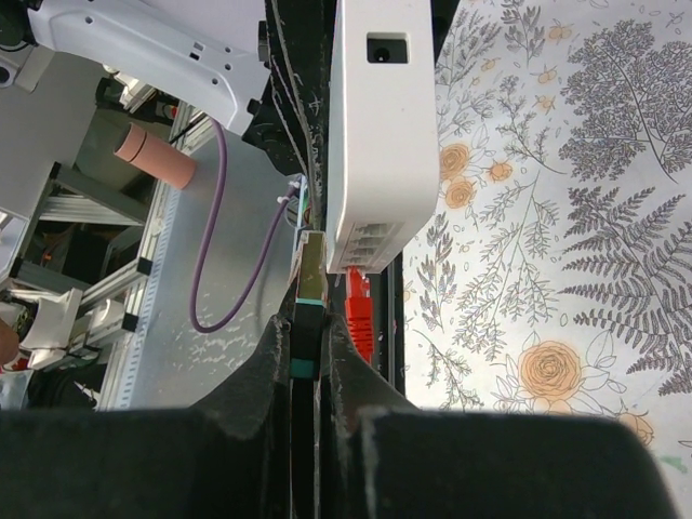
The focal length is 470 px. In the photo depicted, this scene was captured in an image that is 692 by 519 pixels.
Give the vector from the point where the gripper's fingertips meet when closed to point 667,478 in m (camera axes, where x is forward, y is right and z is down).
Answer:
(0.114, 0.185, 0.098)

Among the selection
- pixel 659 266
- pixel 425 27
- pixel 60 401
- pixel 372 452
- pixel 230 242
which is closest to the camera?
pixel 372 452

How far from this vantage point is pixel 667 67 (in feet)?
1.160

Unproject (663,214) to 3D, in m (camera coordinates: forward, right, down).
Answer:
(0.317, 0.204, -0.029)

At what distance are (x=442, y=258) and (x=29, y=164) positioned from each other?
2.187 metres

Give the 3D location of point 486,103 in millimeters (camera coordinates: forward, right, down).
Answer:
(454, 131, -148)

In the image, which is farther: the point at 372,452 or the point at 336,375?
the point at 336,375

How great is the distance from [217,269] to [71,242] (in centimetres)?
225.6

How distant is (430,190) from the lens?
11.1cm

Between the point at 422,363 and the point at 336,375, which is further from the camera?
the point at 422,363

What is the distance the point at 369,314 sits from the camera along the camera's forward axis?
180mm

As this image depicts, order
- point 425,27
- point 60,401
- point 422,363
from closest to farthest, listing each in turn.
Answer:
point 425,27 < point 422,363 < point 60,401

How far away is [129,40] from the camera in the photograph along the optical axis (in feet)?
1.249

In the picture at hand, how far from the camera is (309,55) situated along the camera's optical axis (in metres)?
0.172

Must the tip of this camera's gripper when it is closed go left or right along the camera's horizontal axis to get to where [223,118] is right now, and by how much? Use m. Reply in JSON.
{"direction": "left", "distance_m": 0.104}

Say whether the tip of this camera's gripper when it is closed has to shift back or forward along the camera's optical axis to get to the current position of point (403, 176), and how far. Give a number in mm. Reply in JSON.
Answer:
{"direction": "back", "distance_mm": 39}

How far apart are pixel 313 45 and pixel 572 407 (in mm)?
268

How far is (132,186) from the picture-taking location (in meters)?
2.398

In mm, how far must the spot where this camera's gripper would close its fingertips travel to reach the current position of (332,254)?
23

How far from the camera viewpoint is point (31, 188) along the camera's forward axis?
1960 millimetres

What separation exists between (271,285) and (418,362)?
0.232 meters

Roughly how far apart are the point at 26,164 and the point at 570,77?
2.242 m

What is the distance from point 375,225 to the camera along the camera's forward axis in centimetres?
12.5

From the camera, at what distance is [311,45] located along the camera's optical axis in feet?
0.558

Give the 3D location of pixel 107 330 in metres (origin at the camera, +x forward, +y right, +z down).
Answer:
(0.804, -0.428, 0.127)

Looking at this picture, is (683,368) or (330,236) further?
(683,368)

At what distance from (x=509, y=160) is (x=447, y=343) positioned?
165 mm
